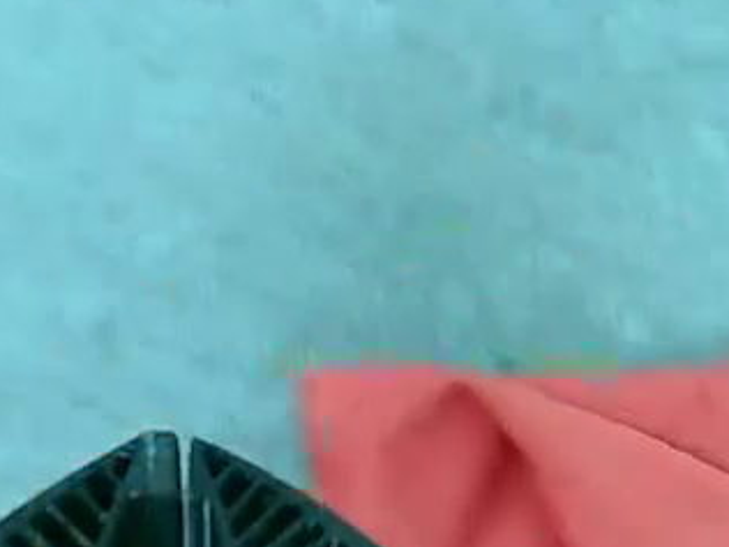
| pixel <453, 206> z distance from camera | 35 centimeters. |
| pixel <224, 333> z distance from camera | 32 centimeters. |
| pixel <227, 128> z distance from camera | 34 centimeters. |
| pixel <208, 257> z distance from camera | 32 centimeters. |
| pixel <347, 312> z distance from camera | 33 centimeters. |
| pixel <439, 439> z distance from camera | 29 centimeters. |
